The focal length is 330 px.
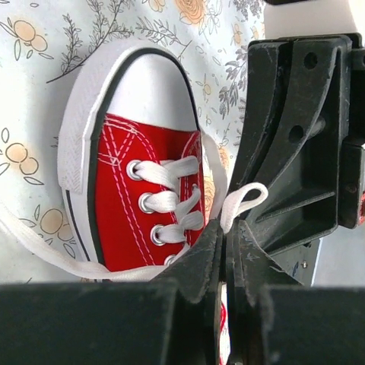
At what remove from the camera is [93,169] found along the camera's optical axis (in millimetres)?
153

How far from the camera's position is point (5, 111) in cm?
16.4

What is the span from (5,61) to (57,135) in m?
0.04

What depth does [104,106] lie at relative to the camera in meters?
0.15

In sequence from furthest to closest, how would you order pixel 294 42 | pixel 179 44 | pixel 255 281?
1. pixel 179 44
2. pixel 294 42
3. pixel 255 281

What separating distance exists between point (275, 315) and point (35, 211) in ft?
0.53

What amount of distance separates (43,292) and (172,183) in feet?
0.44

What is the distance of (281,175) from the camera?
15.0cm

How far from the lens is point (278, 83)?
159 millimetres

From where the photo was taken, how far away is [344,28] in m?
0.15

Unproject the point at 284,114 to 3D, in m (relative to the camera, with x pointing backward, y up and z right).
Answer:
(-0.153, 0.033, 0.050)

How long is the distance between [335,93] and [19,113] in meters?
0.15

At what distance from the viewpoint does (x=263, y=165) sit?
15.5 centimetres

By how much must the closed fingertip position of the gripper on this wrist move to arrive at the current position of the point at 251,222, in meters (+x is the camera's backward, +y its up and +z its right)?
(-0.007, 0.001, 0.012)

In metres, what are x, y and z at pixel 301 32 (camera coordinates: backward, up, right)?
(-0.163, 0.079, 0.062)

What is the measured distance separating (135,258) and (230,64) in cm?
23.3

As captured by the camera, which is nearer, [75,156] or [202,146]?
[75,156]

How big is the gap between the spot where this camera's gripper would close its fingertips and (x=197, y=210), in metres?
0.03

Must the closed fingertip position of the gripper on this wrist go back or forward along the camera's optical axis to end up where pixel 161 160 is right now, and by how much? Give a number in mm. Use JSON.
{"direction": "forward", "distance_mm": 21}

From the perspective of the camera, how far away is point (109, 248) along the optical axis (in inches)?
6.21

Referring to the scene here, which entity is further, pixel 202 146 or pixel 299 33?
pixel 202 146

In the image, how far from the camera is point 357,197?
16.2 centimetres

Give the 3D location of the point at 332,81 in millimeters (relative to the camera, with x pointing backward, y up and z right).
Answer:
(-143, 47, 70)

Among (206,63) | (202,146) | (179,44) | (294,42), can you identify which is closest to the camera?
(294,42)

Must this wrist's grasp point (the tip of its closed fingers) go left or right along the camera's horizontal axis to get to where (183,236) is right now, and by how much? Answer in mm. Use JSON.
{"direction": "left", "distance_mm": 21}

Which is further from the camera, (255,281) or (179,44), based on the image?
(179,44)

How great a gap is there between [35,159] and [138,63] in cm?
6.9
